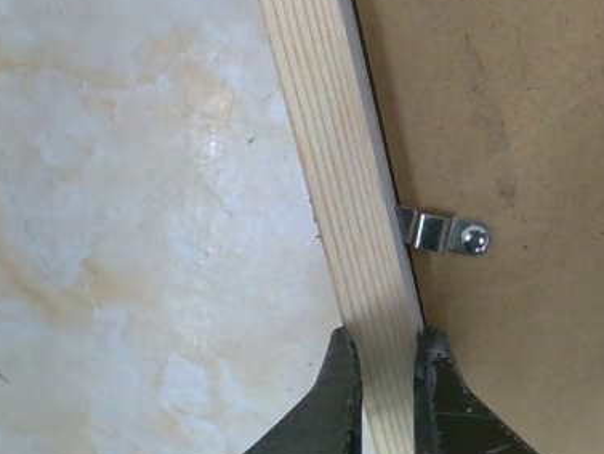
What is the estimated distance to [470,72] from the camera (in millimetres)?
141

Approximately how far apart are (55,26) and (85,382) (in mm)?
91

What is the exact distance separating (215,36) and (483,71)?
58 mm

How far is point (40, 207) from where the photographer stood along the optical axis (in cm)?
18.1

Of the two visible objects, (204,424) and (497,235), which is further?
(204,424)

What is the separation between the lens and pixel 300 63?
0.489 feet

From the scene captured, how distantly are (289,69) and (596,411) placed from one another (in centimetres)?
10.4

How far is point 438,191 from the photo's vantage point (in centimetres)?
15.0

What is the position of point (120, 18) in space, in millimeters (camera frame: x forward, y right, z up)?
(160, -39, 46)

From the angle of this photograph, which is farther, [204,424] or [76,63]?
[204,424]

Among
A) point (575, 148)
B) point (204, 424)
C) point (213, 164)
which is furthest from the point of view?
point (204, 424)

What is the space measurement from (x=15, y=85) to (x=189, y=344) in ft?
0.241

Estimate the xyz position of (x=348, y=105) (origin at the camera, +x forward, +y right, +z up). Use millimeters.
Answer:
(148, 10, 26)

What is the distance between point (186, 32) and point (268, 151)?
0.101ft

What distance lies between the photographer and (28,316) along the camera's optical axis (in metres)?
0.192

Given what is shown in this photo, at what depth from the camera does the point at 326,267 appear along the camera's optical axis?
0.538 ft

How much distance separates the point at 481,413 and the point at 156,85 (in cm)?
10.6

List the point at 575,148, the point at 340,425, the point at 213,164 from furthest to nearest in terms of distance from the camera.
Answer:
the point at 213,164 > the point at 575,148 > the point at 340,425

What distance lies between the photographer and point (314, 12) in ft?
0.476

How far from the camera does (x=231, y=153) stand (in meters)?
0.162

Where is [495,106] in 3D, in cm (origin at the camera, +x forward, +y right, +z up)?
(14.1, 4.0, 2.5)

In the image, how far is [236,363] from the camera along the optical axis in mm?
179

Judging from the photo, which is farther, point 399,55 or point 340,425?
point 399,55
